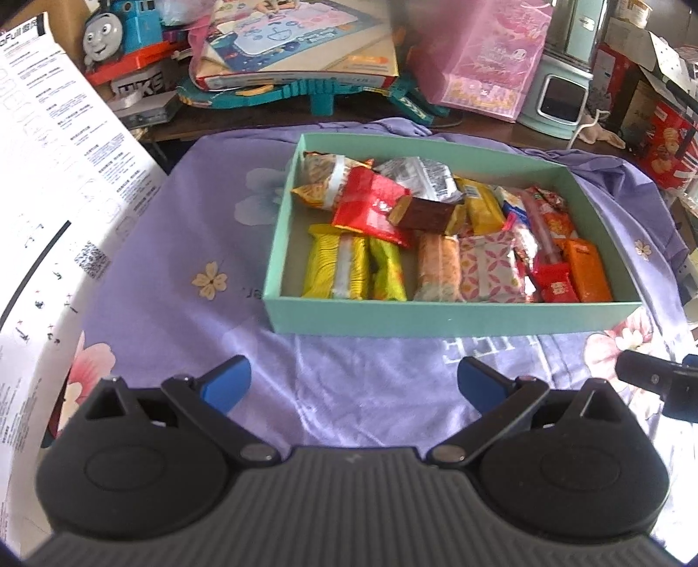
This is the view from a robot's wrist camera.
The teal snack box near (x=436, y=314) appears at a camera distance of 9.6 inches.
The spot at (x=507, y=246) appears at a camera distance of 11.5 inches.
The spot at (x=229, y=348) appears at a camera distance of 10.1 inches.
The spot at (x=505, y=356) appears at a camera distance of 10.5 inches.
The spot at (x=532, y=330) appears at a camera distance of 10.8 inches.
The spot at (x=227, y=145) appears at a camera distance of 17.1 inches.
